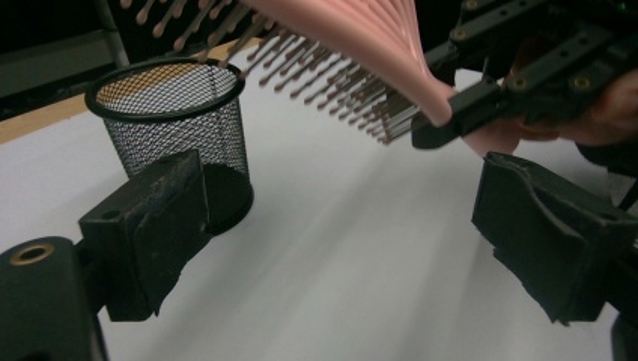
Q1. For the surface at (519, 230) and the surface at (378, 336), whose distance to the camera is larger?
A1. The surface at (378, 336).

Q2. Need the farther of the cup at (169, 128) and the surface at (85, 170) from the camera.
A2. The surface at (85, 170).

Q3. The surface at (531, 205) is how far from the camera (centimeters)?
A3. 7.5 cm.

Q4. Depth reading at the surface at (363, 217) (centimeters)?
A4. 25.0 cm.

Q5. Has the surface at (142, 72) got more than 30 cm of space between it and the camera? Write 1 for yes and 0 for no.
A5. 0

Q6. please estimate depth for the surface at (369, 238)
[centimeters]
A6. 23.3 cm.

